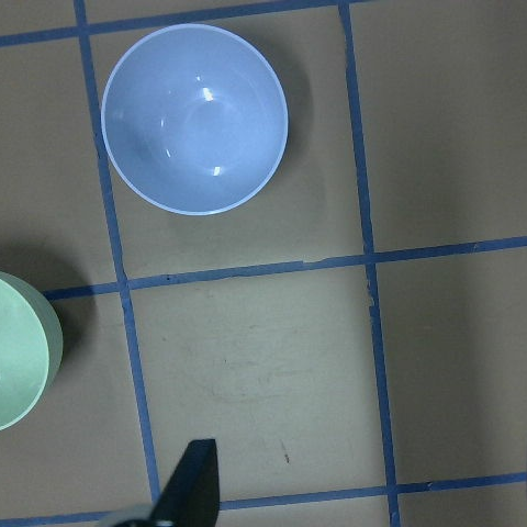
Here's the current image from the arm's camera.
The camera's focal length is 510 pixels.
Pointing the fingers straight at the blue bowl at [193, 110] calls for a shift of 5.5 inches to the left and 6.4 inches up.
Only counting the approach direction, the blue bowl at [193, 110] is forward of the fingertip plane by 12.8 inches.
